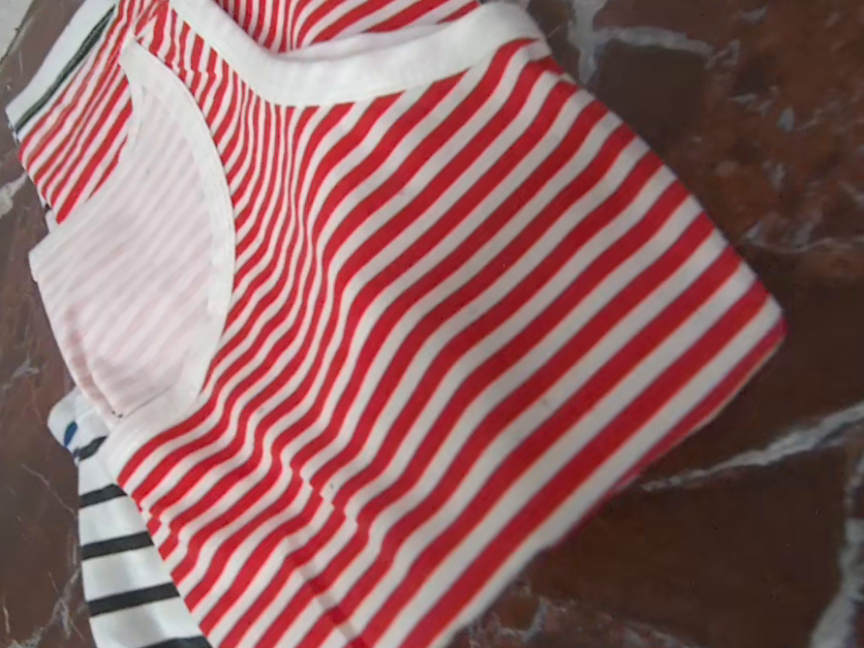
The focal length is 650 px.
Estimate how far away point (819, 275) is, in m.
0.154
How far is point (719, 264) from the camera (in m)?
0.147
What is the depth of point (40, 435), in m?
0.356
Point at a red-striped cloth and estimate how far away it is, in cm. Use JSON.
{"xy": [441, 309], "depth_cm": 17.1}
